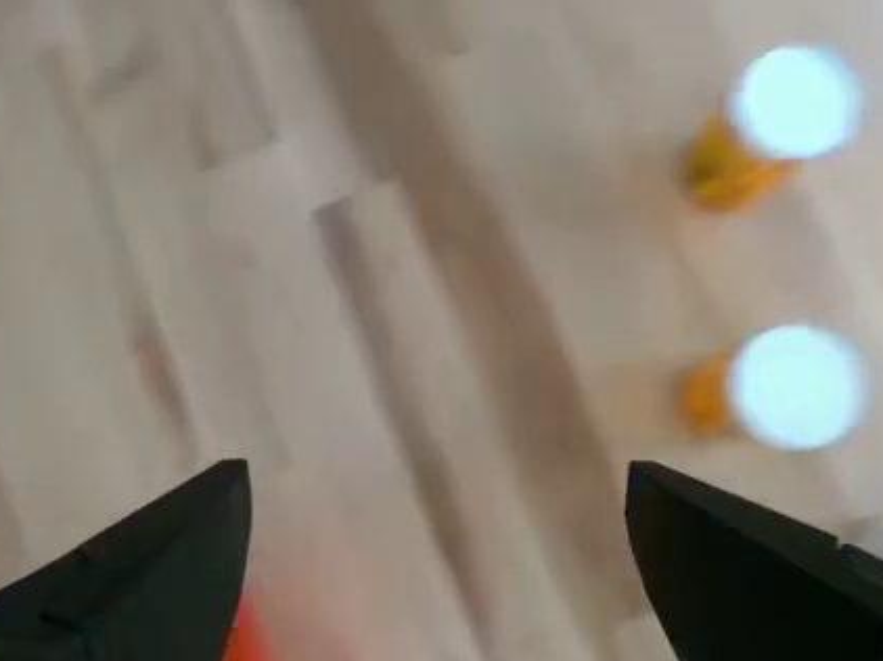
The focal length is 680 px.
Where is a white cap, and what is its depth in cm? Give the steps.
Pixel: (798, 369)
Endpoints: (729, 386), (867, 386)
Size in pixels = 867 - 729 = 138 px
Physical size: about 4.9 cm
Depth = focal length * physical size / size in pixels = 680 * 4.9 / 138 = 24.1 cm
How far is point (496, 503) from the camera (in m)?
0.306
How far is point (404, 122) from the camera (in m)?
0.334
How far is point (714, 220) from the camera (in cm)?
31.6
